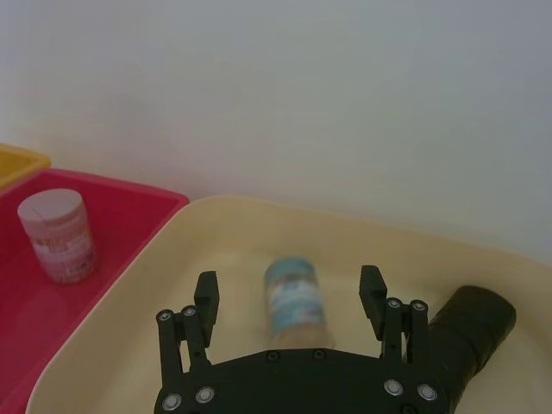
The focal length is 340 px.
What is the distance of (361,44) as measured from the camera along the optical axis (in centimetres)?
29.4

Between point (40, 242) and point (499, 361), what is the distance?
0.419 meters

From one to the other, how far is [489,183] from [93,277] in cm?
40.1

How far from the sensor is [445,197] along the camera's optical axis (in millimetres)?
350

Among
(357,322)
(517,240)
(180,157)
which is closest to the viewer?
(357,322)

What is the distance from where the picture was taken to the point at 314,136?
35.6 cm

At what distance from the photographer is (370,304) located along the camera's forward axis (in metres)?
0.159

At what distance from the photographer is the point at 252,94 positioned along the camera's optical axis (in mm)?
350

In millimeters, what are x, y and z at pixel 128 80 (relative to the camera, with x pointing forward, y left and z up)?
(384, 171, 145)

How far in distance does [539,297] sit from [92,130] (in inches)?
20.73

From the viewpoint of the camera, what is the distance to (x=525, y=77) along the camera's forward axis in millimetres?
273

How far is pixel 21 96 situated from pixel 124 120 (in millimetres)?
157

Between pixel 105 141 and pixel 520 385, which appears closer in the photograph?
pixel 520 385

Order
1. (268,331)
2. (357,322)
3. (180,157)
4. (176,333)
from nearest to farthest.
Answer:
1. (176,333)
2. (268,331)
3. (357,322)
4. (180,157)

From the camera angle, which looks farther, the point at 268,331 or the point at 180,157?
the point at 180,157

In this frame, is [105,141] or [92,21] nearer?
[92,21]

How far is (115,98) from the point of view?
0.402 m

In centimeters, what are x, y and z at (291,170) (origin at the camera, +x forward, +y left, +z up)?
(38.6, -1.6, 4.2)

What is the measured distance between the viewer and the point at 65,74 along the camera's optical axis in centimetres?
40.3

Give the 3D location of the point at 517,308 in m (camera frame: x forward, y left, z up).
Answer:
(0.316, -0.226, -0.096)

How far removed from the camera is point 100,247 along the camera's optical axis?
14.27 inches

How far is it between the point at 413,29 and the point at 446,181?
0.486 feet

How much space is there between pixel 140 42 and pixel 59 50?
11.2cm
